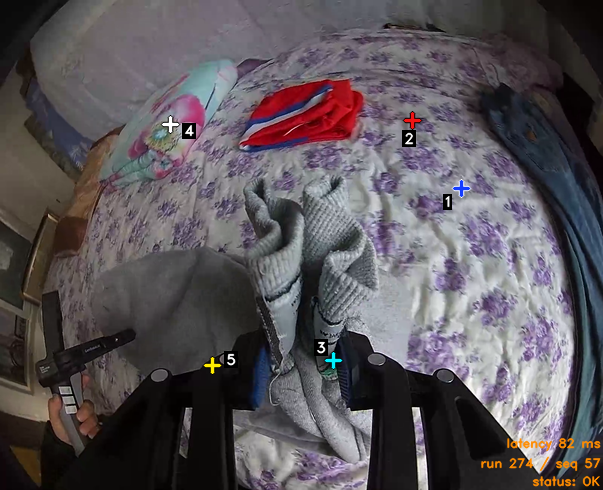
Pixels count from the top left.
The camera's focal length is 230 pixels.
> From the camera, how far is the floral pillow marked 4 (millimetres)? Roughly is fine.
approximately 412 millimeters
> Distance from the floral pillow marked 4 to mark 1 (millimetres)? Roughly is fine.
approximately 595 millimeters
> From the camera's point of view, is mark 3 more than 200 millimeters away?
no
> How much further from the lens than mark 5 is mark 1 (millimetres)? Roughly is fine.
approximately 195 millimeters
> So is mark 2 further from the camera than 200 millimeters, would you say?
yes
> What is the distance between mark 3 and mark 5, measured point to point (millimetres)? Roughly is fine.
approximately 52 millimeters
